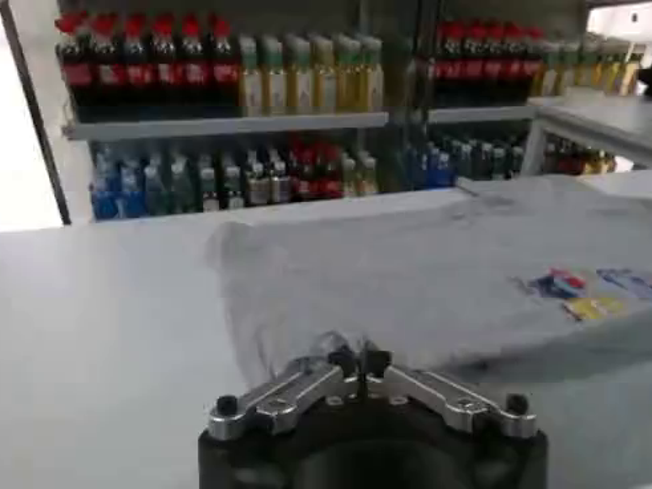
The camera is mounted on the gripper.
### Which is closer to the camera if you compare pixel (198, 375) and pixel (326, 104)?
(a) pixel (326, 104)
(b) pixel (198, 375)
b

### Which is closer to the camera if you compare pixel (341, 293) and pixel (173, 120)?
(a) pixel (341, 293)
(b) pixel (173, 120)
a

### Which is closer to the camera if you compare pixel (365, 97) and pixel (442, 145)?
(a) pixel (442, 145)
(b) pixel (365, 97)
b

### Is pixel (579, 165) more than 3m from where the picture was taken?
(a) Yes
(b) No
b

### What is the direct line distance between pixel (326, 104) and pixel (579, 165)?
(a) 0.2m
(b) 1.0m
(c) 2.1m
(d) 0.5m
b

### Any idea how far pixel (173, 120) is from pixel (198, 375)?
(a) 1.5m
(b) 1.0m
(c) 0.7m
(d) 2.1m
b

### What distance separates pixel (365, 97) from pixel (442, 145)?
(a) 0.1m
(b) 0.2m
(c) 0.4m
c

